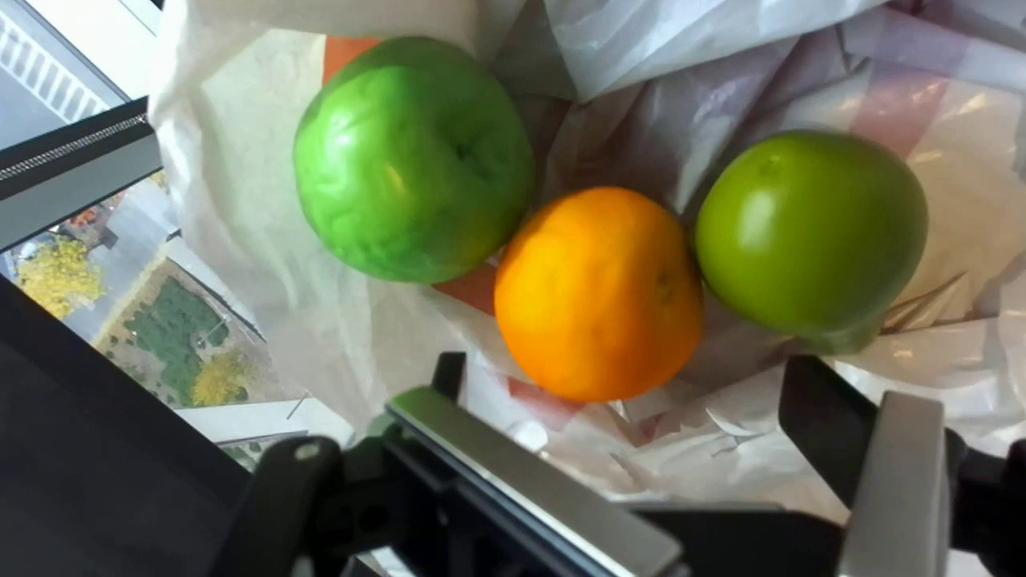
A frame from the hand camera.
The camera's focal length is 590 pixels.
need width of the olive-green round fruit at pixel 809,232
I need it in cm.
about 5.9cm
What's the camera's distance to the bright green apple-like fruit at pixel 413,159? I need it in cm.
about 15.2cm
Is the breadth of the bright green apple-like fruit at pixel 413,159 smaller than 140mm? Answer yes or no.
yes
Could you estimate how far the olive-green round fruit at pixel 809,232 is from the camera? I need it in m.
about 0.155m
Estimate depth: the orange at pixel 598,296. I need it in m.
about 0.164m
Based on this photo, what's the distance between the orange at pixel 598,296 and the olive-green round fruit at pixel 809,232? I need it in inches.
about 2.3in
